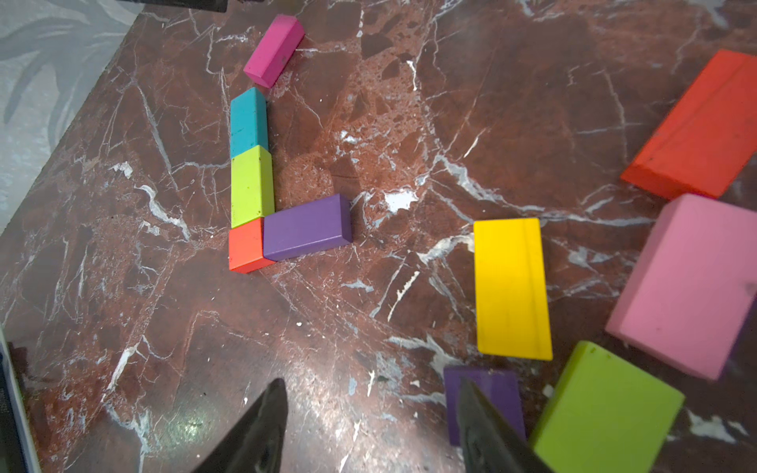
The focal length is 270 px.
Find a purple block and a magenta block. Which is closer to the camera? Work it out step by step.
Purple block: pixel (311, 227), depth: about 17.2 cm
Magenta block: pixel (285, 33), depth: about 23.7 cm
Compare the depths: 17.2 < 23.7
Closer: purple block
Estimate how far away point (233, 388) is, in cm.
18.1
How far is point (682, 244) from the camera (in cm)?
10.4
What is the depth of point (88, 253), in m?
0.295
